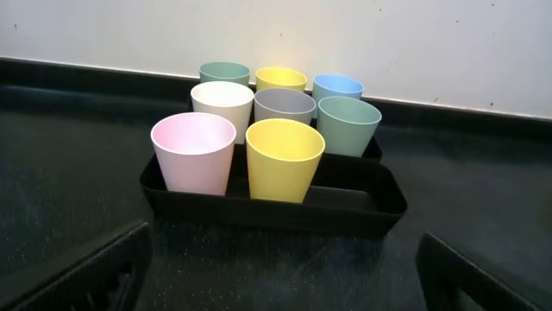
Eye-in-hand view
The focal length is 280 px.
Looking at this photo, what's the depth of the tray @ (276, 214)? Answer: 10.7in
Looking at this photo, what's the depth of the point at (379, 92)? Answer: 20.0in
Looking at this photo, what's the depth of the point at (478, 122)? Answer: 20.3in
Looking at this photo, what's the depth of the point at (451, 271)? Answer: 2.8in
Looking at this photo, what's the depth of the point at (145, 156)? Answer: 14.7in
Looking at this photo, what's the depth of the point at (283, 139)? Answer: 11.9in
